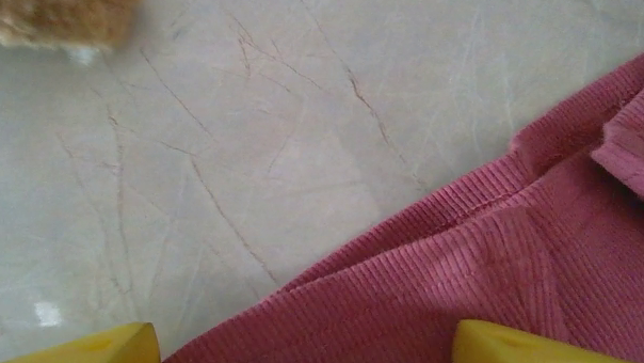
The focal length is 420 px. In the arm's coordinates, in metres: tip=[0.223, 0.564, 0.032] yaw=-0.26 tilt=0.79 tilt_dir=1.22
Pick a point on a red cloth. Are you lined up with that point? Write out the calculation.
Red cloth: pixel (529, 243)
Going straight down, the gripper lands at: (302, 343)
Gap right in the image ≈ 0.053 m
Gap up in the image ≈ 0.021 m
Image right, in the arm's axes = (cos(yaw), sin(yaw)) = (cos(-0.26), sin(-0.26)) = (0.966, -0.257)
Image up, in the arm's axes = (-sin(yaw), cos(yaw)) = (0.257, 0.966)
Move = gap right × image right + gap up × image up = 0.053 × (0.966, -0.257) + 0.021 × (0.257, 0.966) = (0.057, 0.007) m
Target = tip + move = (0.223, 0.564) + (0.057, 0.007) = (0.280, 0.571) m
Length of the move = √(0.057² + 0.007²) = 0.057 m
Lined up (within 0.02 m)? 0.057 ≥ 0.02, so no
